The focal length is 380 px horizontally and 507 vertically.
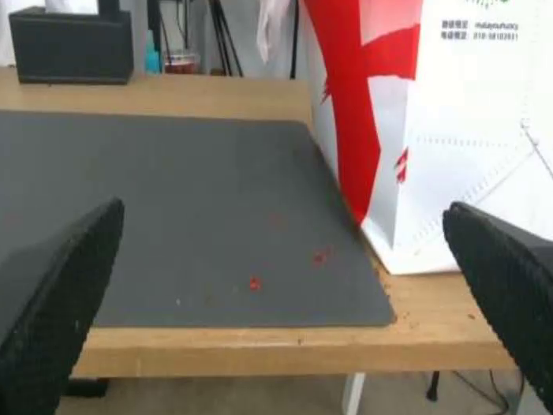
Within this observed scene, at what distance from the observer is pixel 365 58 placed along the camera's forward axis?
298 millimetres

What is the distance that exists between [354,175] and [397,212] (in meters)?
0.050

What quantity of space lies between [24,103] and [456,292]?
66.6cm

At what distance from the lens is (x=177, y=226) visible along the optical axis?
365 millimetres

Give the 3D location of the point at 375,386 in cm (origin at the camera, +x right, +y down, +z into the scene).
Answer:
(35.1, 47.7, 136.3)

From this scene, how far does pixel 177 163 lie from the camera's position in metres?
0.475

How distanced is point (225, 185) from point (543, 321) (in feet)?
1.231

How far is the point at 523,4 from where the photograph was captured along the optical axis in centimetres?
26.3

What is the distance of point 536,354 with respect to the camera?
89 mm

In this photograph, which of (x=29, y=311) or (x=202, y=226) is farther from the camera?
(x=202, y=226)

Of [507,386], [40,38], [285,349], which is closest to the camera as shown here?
[285,349]

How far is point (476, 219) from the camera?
10.9 centimetres

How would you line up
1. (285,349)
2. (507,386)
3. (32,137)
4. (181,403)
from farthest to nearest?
(507,386) > (181,403) > (32,137) > (285,349)

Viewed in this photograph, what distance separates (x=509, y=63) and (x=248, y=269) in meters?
0.224

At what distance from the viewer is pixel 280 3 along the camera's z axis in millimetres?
347

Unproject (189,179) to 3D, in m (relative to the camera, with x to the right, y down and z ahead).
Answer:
(-0.102, -0.025, 0.444)

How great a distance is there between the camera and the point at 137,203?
1.291 feet

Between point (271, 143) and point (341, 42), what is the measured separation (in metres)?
0.242

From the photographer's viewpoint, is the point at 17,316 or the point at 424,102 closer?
the point at 17,316

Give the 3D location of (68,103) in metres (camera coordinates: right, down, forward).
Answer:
(-0.360, -0.135, 0.632)

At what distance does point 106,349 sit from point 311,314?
5.64 inches

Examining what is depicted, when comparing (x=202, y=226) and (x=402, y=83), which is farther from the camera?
(x=202, y=226)

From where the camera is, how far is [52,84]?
69.8cm
